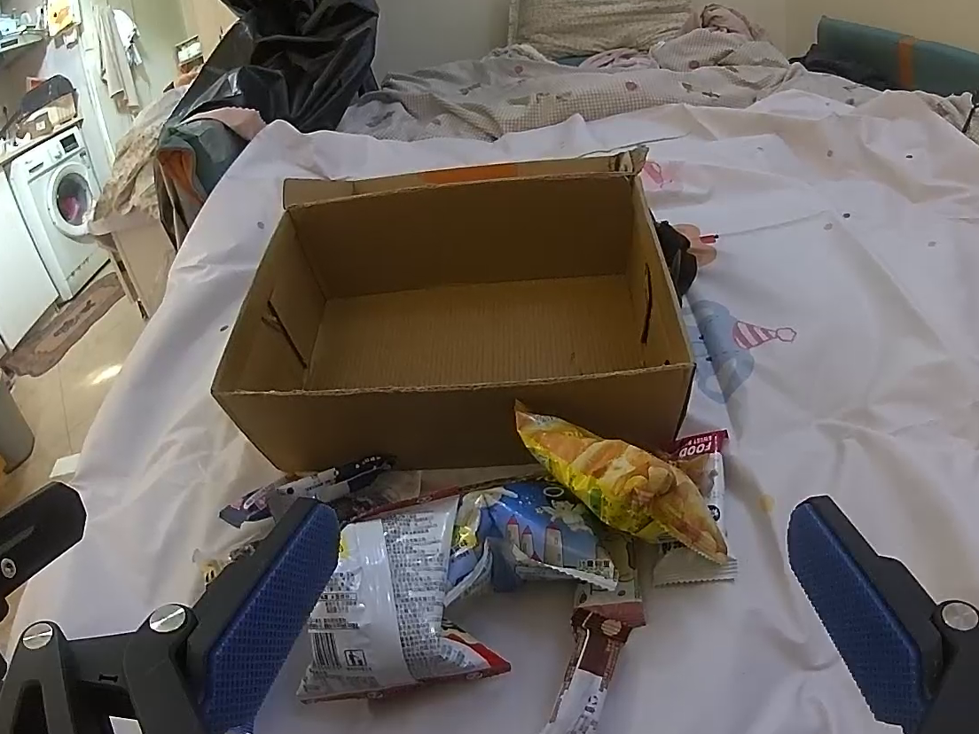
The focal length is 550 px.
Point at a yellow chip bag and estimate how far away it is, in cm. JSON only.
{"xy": [641, 495], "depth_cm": 22.1}
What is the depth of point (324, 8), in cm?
84.0
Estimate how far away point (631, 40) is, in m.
1.47
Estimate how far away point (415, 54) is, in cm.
150.2
